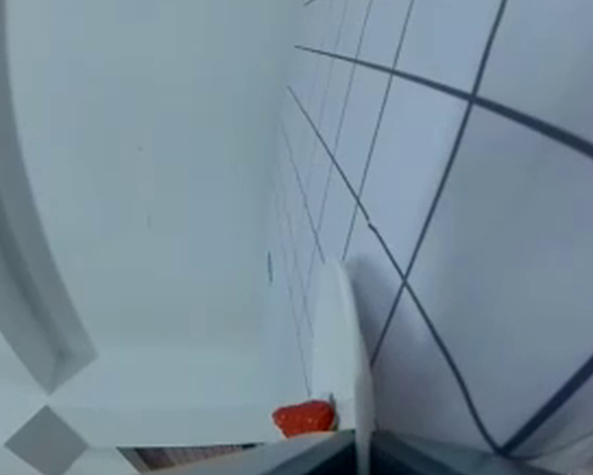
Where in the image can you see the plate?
(332,351)

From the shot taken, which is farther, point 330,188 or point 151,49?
point 151,49

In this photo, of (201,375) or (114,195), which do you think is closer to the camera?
(114,195)

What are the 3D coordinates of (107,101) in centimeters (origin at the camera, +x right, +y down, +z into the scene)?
(-33.7, -23.9, 54.8)

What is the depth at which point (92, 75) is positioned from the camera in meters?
0.516

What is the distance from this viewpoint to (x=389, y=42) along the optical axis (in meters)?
0.142

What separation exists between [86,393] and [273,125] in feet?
3.121

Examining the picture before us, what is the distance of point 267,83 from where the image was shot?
56.2 centimetres

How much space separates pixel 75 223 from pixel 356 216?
0.730 metres

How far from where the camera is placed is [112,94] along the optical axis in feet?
1.779

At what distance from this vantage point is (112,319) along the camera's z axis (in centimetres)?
88.0

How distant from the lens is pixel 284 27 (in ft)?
1.659

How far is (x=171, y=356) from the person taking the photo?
1015mm

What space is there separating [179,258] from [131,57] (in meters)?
0.437

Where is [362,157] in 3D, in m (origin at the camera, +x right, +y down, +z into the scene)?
(0.034, -0.042, 0.169)

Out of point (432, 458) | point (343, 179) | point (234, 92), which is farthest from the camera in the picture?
point (234, 92)

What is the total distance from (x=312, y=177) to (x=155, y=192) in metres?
0.490

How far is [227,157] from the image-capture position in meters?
0.641
